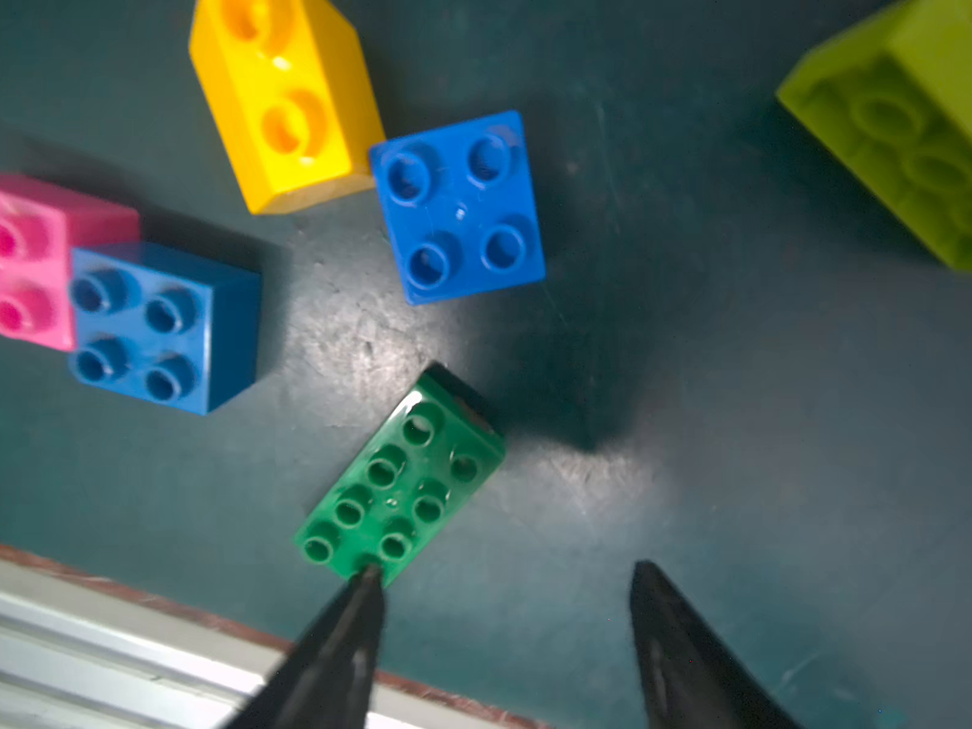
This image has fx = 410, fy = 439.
1. To pick up the long green brick, how wide is it across?
3.0 cm
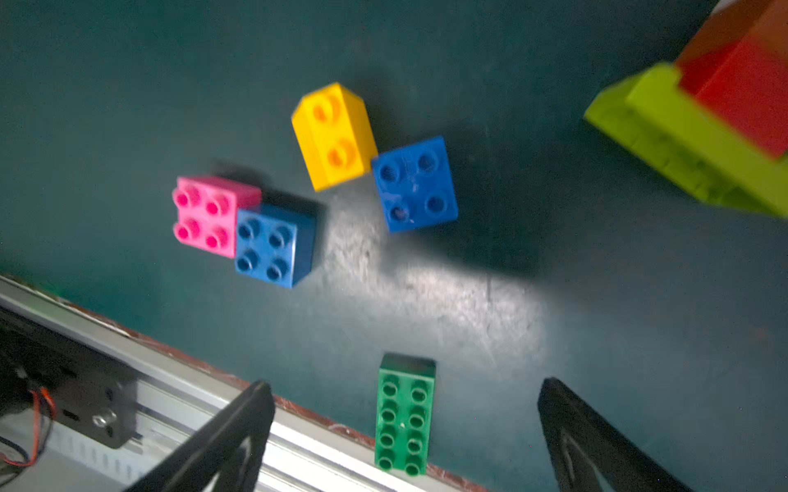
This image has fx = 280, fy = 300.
2. To pick up the yellow brick at (x=332, y=135), how wide is it across?
3.3 cm
